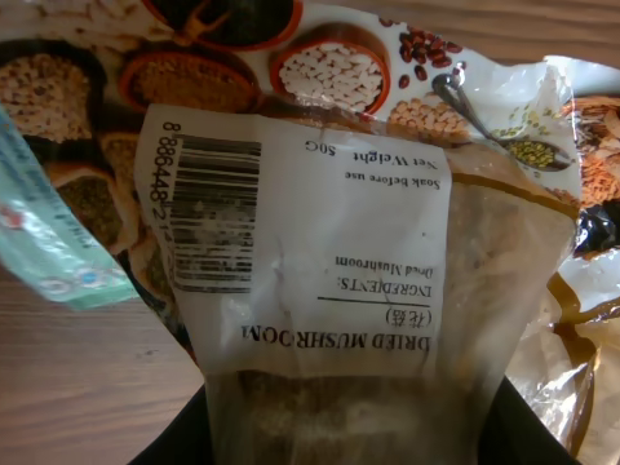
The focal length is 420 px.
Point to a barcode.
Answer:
(213, 212)

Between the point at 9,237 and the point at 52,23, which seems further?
the point at 9,237

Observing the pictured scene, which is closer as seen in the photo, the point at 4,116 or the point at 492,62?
the point at 4,116

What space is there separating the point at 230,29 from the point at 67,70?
61mm

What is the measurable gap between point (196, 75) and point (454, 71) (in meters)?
0.12

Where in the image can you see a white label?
(313,221)

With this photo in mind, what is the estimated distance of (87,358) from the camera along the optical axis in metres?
0.25

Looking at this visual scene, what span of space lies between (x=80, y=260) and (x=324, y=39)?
0.14 meters

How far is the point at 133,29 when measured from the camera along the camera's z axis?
16.3 centimetres

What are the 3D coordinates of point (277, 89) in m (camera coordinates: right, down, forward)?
(-0.014, -0.062, 0.183)

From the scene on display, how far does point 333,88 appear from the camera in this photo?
0.19 metres

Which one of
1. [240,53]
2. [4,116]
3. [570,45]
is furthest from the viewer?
[570,45]

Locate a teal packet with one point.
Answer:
(4, 168)

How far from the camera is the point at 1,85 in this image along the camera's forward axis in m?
0.15

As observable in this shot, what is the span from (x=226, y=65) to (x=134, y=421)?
237 millimetres

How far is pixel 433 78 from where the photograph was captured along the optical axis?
0.19 meters

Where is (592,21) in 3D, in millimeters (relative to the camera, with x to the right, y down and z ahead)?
(138, -103, 194)

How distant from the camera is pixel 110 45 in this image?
164 millimetres

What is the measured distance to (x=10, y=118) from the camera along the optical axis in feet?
0.50

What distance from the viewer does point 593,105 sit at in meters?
0.21
